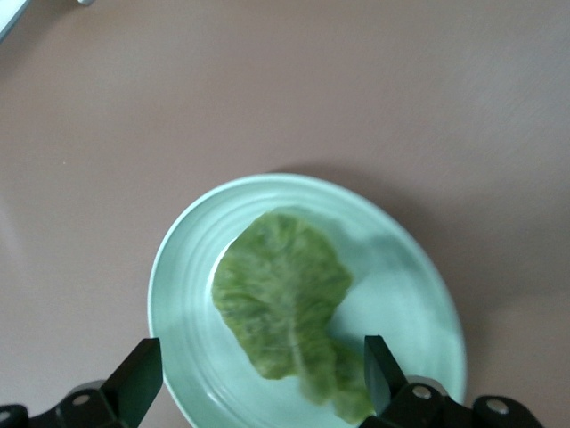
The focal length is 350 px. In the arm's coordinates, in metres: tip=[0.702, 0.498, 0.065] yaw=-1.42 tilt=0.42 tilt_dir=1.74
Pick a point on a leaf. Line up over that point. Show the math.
Leaf: pixel (282, 301)
Where the gripper would land: (296, 310)
Error right in the picture ≈ -0.010 m
Error up in the picture ≈ 0.003 m
Picture right, in the arm's axes = (cos(yaw), sin(yaw)) = (cos(-1.42), sin(-1.42)) = (0.150, -0.989)
Picture up, in the arm's axes = (-sin(yaw), cos(yaw)) = (0.989, 0.150)
Move = error right * picture right + error up * picture up = -0.010 * (0.150, -0.989) + 0.003 * (0.989, 0.150) = (0.001, 0.010) m
New position = tip + move = (0.702, 0.498) + (0.001, 0.010) = (0.703, 0.508) m
Length of the move = sqrt(0.001^2 + 0.010^2) = 0.010 m
Lined up before moving (within 0.02 m)? 0.010 < 0.02, so yes
